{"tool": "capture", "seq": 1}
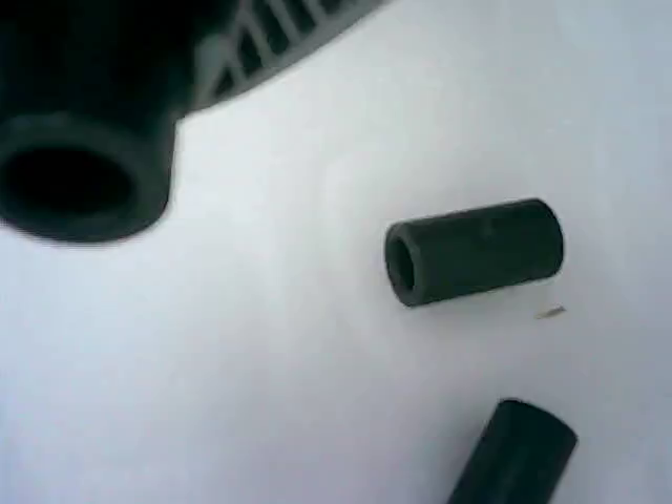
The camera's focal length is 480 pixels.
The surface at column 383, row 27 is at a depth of 8.2 inches.
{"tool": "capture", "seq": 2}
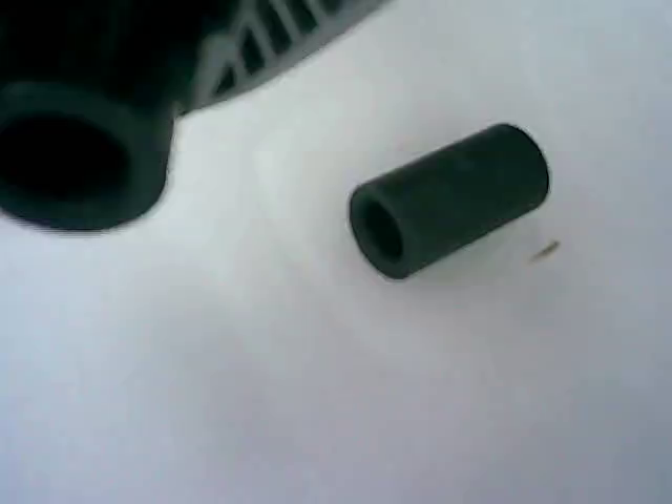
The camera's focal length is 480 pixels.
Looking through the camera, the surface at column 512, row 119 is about 6.6 inches away.
